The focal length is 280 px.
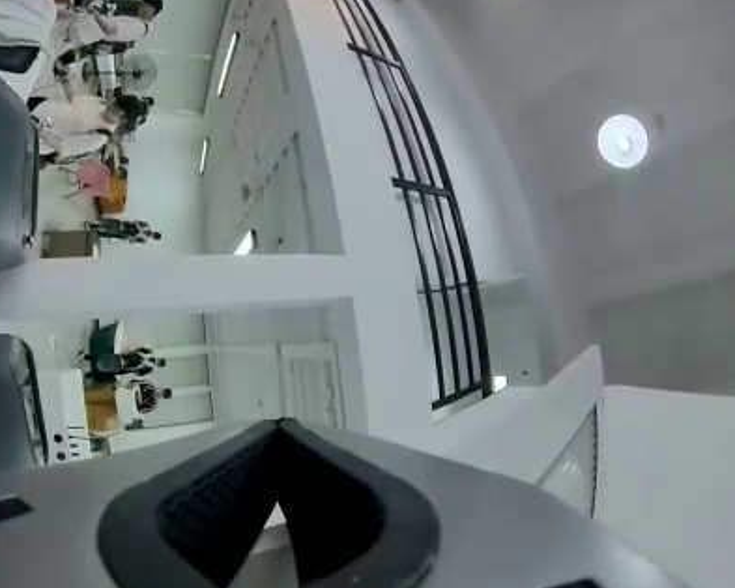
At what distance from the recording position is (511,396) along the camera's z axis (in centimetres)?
200.8

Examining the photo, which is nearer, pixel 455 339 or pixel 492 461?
pixel 492 461

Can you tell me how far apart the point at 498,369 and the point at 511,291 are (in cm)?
102.3

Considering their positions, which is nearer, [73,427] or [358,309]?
[358,309]

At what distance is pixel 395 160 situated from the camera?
7.195 ft

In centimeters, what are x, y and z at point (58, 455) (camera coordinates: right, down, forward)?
(-307.5, 185.9, 161.3)

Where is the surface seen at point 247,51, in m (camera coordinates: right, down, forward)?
(-1.486, -3.548, 3.052)

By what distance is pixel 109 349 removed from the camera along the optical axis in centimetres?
396.6

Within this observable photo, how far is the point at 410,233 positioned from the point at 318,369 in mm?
1247

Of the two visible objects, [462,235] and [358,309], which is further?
[462,235]

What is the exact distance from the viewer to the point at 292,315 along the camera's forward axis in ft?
7.81

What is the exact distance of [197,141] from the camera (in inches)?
204.26

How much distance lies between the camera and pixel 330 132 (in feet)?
5.19

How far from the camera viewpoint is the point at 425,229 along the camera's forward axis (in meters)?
2.22

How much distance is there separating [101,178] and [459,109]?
18.968ft

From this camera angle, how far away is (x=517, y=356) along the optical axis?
356.2 cm

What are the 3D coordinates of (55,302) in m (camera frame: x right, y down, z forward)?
(-1.081, 0.046, 0.611)

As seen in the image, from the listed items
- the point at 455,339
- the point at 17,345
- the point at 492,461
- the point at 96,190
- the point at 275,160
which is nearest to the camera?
the point at 17,345

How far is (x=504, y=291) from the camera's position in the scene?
3.64 m

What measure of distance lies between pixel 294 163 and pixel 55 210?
4.27 meters

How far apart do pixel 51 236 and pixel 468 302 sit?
4.82m

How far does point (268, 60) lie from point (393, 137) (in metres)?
1.99

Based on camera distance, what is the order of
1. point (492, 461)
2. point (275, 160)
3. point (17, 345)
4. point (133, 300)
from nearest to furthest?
point (17, 345) → point (133, 300) → point (492, 461) → point (275, 160)
